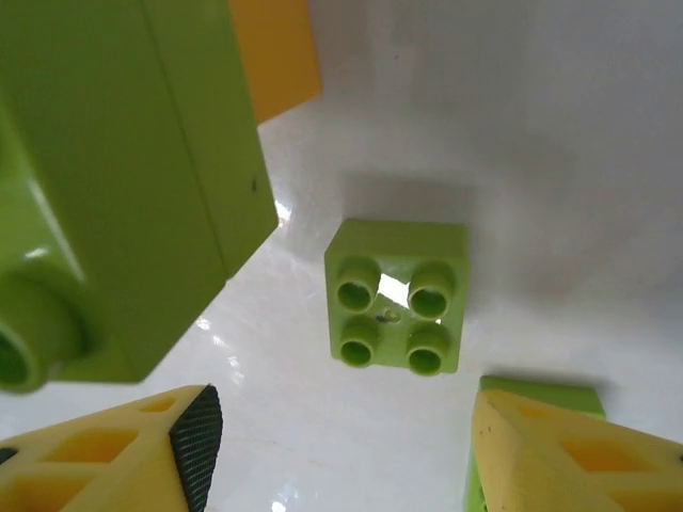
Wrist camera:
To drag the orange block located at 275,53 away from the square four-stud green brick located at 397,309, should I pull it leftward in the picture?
yes
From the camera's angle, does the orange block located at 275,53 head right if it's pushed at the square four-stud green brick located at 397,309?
yes
